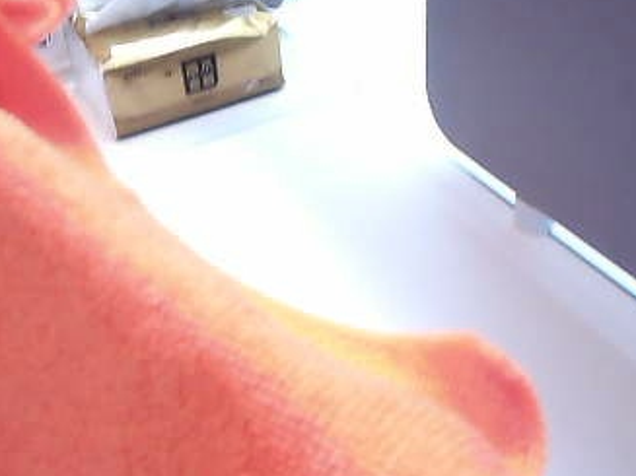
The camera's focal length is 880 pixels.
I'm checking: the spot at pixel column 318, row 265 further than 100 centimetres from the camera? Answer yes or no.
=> no
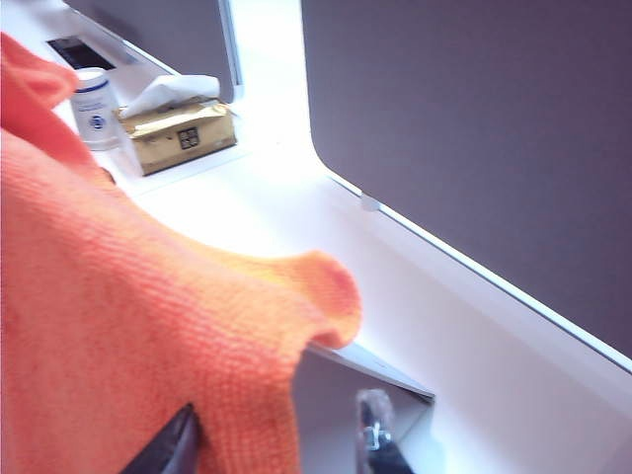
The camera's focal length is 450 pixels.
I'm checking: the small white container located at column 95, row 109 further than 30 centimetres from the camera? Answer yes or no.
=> yes
